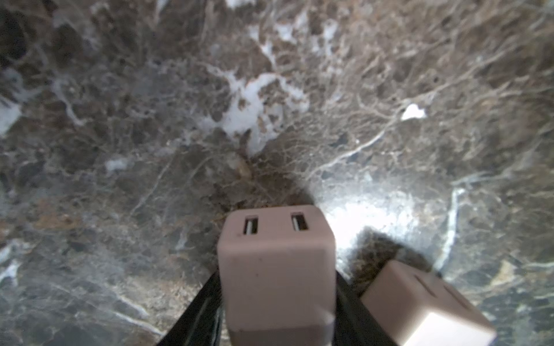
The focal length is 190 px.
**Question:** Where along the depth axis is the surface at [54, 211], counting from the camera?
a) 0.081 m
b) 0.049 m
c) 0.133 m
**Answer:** a

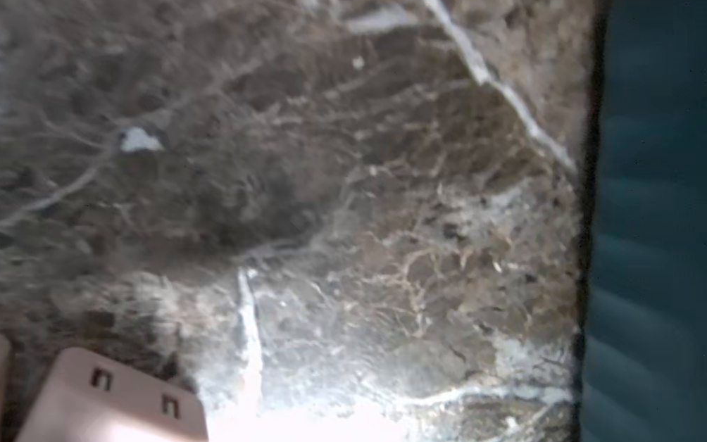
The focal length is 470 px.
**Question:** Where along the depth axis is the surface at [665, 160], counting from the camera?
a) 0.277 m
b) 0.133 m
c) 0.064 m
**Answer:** b

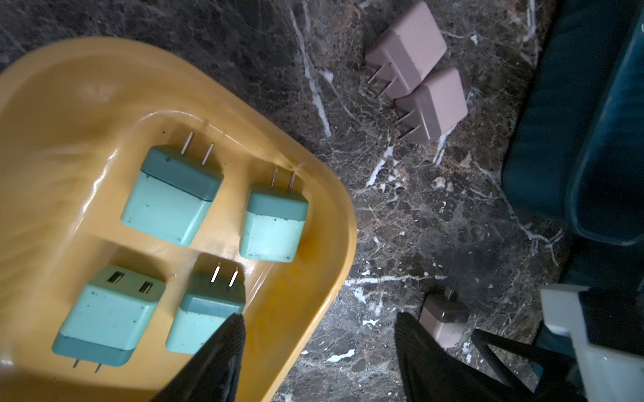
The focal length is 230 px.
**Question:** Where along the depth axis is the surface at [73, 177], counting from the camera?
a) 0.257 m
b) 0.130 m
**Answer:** b

